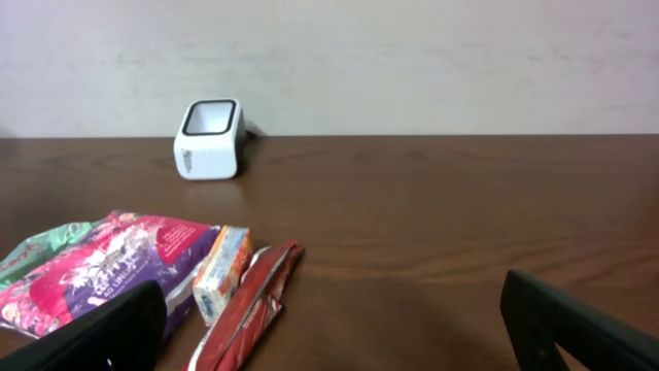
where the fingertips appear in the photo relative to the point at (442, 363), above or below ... above
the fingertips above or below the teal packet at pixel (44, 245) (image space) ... below
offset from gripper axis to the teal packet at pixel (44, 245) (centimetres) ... 26.0 to the left, 10.7 down
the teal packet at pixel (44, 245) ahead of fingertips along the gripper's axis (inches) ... 7.1
